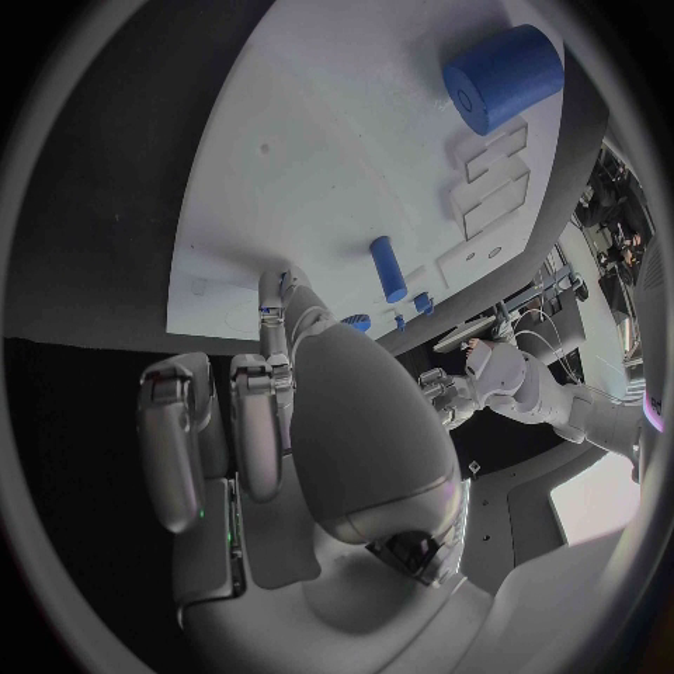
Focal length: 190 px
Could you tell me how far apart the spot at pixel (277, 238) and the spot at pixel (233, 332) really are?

13.3 cm.

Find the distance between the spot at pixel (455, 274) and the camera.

23.2 cm.

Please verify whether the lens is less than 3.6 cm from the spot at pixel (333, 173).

No.

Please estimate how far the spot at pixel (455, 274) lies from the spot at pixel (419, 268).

8.3 cm.

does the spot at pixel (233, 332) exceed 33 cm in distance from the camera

No.

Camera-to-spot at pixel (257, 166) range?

6.5 cm.

